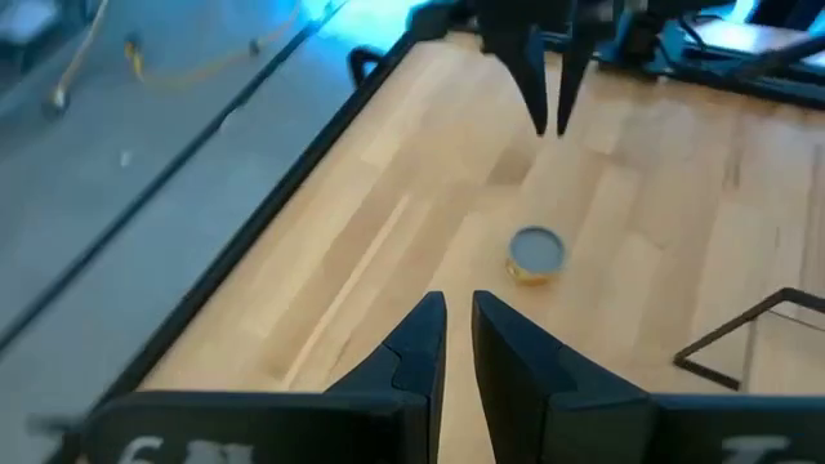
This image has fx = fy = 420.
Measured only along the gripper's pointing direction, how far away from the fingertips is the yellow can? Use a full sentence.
Along where the gripper points, the separation between its tips and the yellow can is 0.370 metres.

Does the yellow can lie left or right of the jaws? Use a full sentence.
To bring the tool in line with the yellow can, nudge it right.

